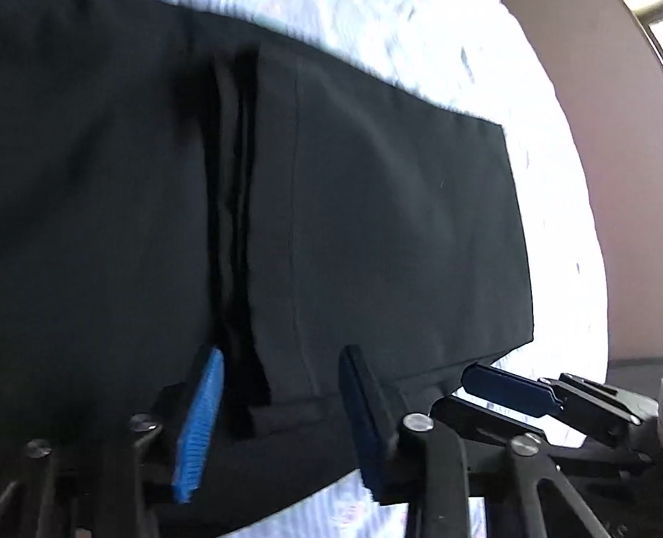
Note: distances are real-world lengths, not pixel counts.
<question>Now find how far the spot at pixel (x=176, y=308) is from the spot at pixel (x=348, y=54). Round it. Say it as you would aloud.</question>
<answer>Twenty-two centimetres.</answer>
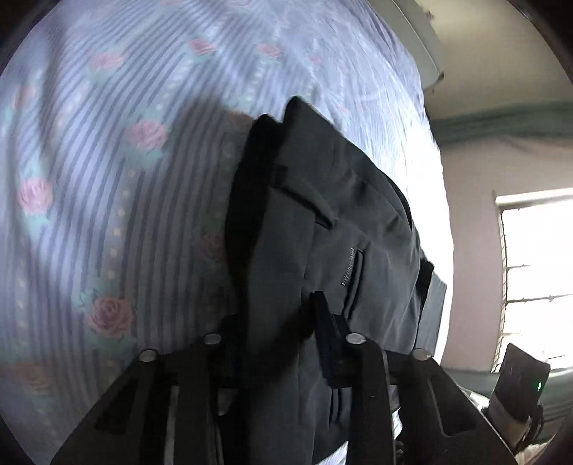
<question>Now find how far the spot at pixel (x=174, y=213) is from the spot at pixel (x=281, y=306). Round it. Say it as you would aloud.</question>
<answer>Seven centimetres.</answer>
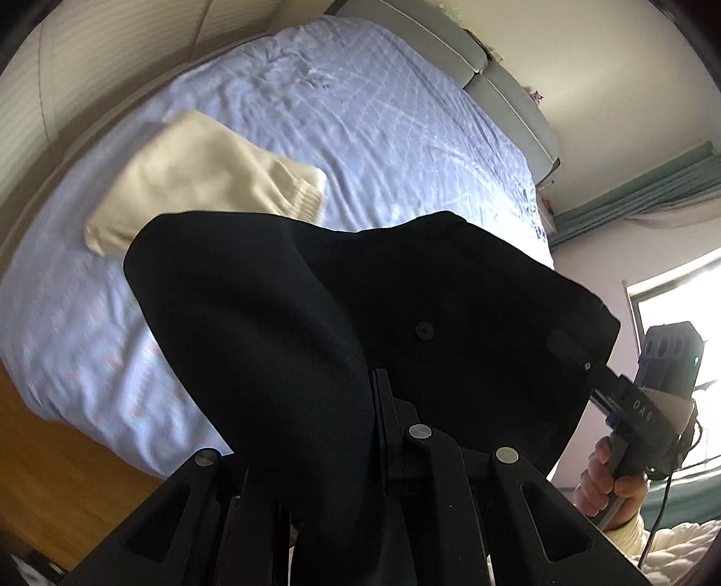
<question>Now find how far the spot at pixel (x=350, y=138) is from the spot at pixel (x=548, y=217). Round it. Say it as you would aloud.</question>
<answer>Two hundred thirty-seven centimetres.</answer>
